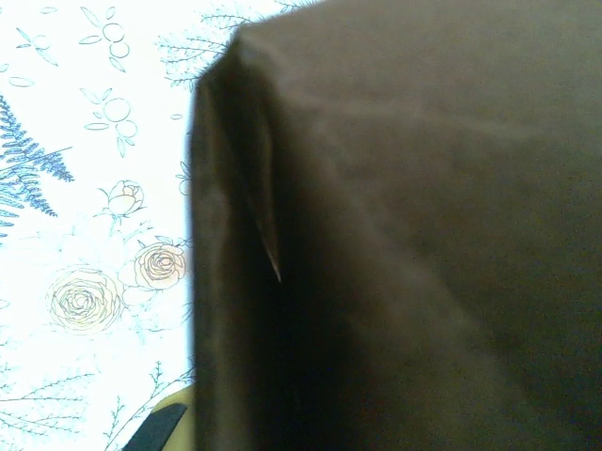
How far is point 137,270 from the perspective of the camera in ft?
0.638

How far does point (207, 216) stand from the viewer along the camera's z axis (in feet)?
0.637

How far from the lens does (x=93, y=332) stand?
0.191 meters

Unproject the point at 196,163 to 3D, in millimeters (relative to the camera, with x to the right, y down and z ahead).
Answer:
(-58, -34, 197)

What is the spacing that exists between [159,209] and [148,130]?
41mm

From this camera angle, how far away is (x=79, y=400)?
0.192 meters

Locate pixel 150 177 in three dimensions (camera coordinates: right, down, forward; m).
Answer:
(-0.081, -0.026, 0.191)

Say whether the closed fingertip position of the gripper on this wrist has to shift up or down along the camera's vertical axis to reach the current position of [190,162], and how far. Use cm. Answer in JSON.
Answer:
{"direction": "up", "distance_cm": 6.9}

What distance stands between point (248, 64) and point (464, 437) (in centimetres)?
18.9

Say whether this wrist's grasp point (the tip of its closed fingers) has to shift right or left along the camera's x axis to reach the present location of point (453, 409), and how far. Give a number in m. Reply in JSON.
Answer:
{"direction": "right", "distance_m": 0.023}

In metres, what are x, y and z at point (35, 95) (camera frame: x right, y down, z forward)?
(-0.127, -0.062, 0.171)

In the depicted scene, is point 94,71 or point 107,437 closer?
point 94,71

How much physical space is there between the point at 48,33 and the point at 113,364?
16.8cm

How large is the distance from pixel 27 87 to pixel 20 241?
0.073 meters

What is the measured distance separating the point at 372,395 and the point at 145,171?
164 mm

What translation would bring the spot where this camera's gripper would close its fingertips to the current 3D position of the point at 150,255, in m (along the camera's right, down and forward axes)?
(-0.084, -0.019, 0.102)

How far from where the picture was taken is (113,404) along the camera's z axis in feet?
0.650

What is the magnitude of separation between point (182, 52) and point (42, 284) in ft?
0.451

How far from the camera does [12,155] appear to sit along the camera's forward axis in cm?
17.1

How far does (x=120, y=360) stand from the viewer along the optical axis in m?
0.197

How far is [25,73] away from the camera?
0.555 ft

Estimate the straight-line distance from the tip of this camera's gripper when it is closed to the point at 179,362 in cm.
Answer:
14.1

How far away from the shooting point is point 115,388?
198 mm

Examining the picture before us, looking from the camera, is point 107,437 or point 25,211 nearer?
point 25,211
